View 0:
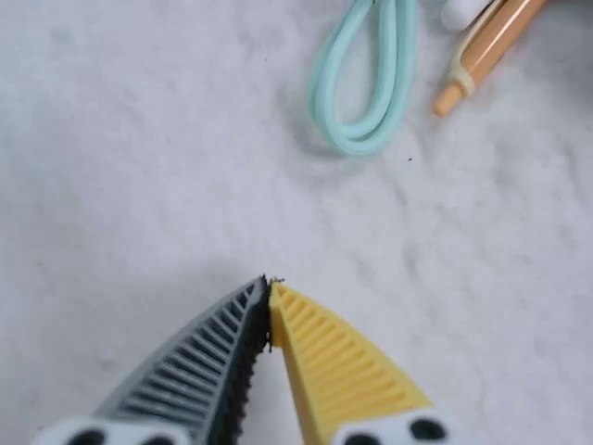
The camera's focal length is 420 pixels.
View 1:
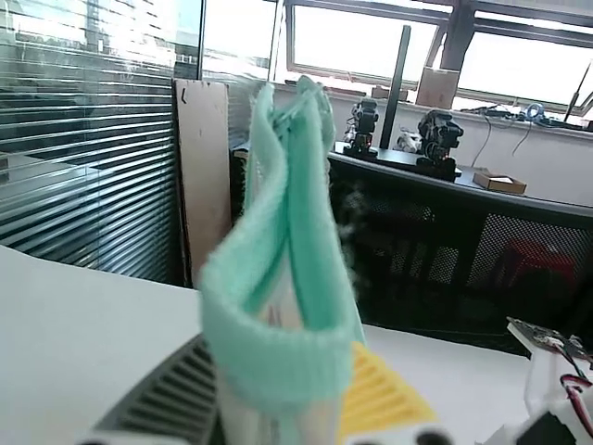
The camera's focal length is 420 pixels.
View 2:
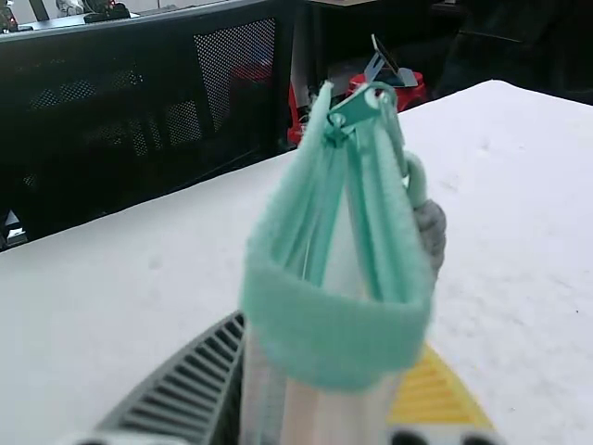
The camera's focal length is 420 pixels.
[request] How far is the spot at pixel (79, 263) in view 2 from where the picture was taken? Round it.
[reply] 0.40 meters, roughly.
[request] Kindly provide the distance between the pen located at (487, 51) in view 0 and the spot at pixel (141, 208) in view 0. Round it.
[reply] It's about 0.15 meters.
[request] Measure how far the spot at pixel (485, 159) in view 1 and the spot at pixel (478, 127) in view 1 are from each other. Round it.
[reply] It comes to 0.16 meters.
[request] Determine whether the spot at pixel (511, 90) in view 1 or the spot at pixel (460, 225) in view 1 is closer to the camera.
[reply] The spot at pixel (460, 225) in view 1, by the look of it.
